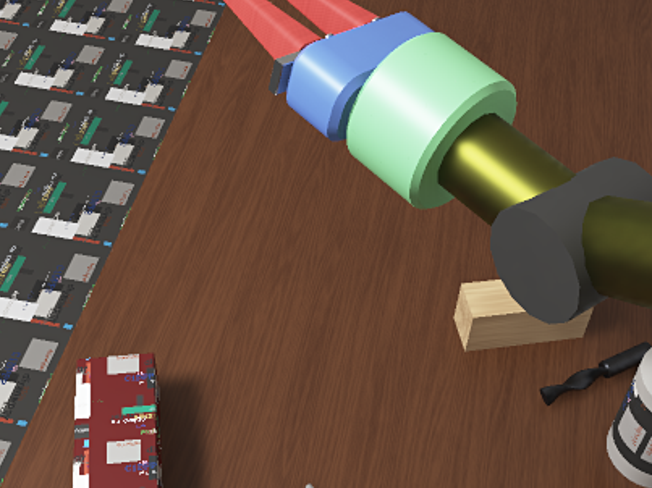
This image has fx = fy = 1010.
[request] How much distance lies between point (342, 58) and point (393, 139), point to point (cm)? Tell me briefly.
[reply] Point (342, 58) and point (393, 139) sit about 4.7 centimeters from each other.
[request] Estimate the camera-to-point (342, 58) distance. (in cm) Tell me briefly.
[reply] From the viewpoint of this photo, point (342, 58) is 47.5 centimeters away.
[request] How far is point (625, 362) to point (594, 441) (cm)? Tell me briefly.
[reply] Point (625, 362) and point (594, 441) sit about 6.5 centimeters from each other.
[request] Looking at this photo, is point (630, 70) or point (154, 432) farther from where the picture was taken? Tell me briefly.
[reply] In this photo, of point (630, 70) and point (154, 432), the more distant one is point (630, 70).
